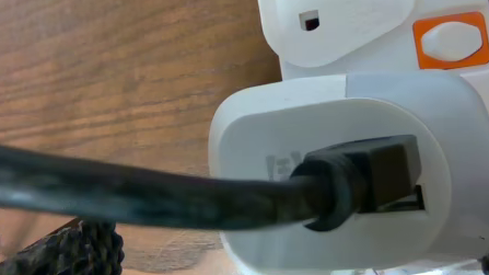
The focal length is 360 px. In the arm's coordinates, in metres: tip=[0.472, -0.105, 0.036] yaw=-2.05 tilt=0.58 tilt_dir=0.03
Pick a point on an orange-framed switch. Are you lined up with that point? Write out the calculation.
Orange-framed switch: at (452, 41)
Going straight down, the gripper lands at: (280, 228)
Offset right in the picture ≈ 0.045 m
Offset up in the picture ≈ 0.052 m
Picture right, in the arm's axes = (cos(yaw), sin(yaw)) = (cos(-2.05), sin(-2.05)) = (-0.461, -0.887)
Picture up, in the arm's axes = (-sin(yaw), cos(yaw)) = (0.887, -0.461)
Move = offset right * picture right + offset up * picture up = 0.045 * (-0.461, -0.887) + 0.052 * (0.887, -0.461) = (0.025, -0.064) m
Target = tip + move = (0.472, -0.105) + (0.025, -0.064) = (0.497, -0.169) m
Length of the move = sqrt(0.025^2 + (-0.064)^2) = 0.069 m
Lined up (within 0.02 m)? 0.069 >= 0.02, so no
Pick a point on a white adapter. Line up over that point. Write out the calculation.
White adapter: at (440, 144)
Going straight down, the gripper lands at: (280, 228)
Offset right in the picture ≈ 0.039 m
Offset up in the picture ≈ 0.023 m
Picture right, in the arm's axes = (cos(yaw), sin(yaw)) = (cos(-2.05), sin(-2.05)) = (-0.461, -0.887)
Picture up, in the arm's axes = (-sin(yaw), cos(yaw)) = (0.887, -0.461)
Move = offset right * picture right + offset up * picture up = 0.039 * (-0.461, -0.887) + 0.023 * (0.887, -0.461) = (0.002, -0.045) m
Target = tip + move = (0.472, -0.105) + (0.002, -0.045) = (0.474, -0.150) m
Length of the move = sqrt(0.002^2 + (-0.045)^2) = 0.045 m
Already lined up (within 0.02 m)? 0.045 >= 0.02, so no
